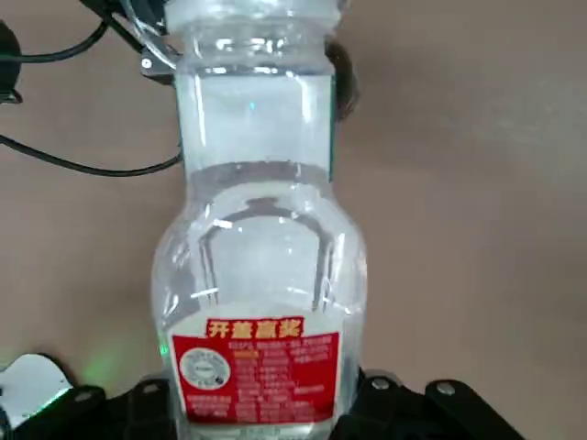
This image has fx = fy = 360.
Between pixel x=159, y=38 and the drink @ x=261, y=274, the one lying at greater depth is pixel x=159, y=38.
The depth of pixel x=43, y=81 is 60.8 cm.
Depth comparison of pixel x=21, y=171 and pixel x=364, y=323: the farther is pixel x=21, y=171.
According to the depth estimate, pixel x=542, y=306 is 49.9 cm from the camera.
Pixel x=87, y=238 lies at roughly 64.2 cm from the camera.
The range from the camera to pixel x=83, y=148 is 61.3 cm.
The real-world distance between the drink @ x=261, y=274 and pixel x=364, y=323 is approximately 48.8 cm.
